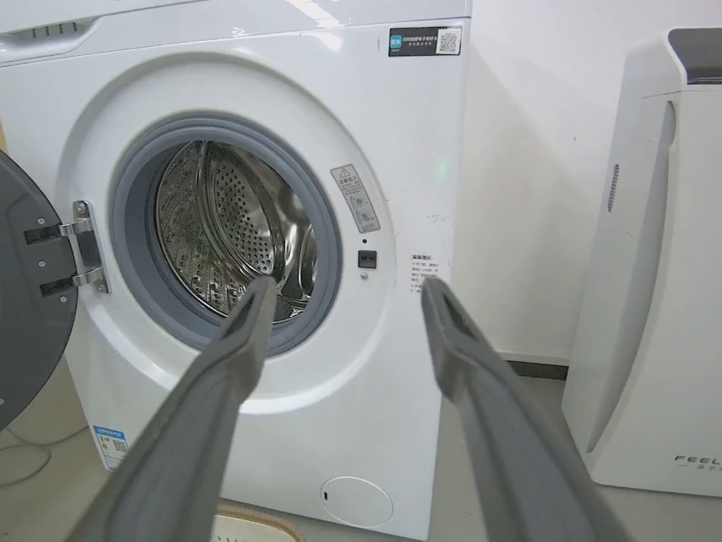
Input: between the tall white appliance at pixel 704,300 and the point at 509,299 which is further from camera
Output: the point at 509,299
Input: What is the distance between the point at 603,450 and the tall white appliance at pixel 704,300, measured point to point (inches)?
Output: about 12.3 inches
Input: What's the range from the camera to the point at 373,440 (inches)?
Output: about 20.5 inches
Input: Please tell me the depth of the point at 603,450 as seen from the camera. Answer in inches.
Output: about 26.0 inches
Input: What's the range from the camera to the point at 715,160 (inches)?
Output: about 18.2 inches
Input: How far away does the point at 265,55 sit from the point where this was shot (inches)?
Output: about 14.8 inches
